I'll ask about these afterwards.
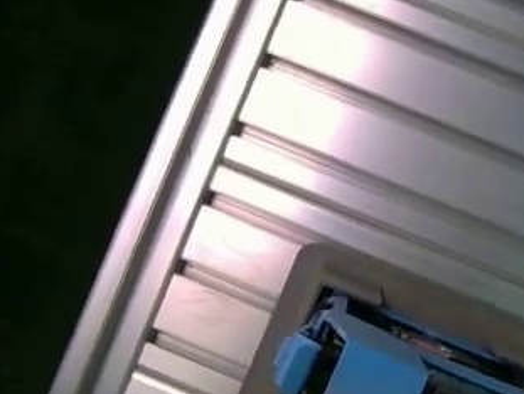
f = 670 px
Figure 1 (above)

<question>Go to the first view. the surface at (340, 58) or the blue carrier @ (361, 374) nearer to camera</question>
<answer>the blue carrier @ (361, 374)</answer>
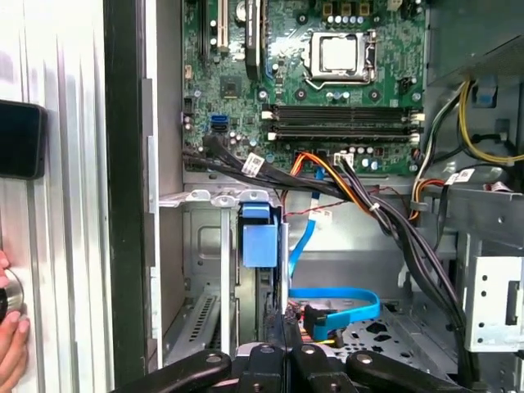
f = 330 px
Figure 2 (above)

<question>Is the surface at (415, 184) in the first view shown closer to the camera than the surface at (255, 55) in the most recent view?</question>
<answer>no</answer>
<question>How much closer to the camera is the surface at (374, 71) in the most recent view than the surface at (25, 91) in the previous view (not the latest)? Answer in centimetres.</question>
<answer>92.7 cm</answer>
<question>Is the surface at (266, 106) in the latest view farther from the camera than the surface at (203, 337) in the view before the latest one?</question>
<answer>no</answer>
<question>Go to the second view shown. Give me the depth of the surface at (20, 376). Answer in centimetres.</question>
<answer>36.0 cm</answer>
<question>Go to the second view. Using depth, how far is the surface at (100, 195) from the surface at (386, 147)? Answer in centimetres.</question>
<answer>31.2 cm</answer>
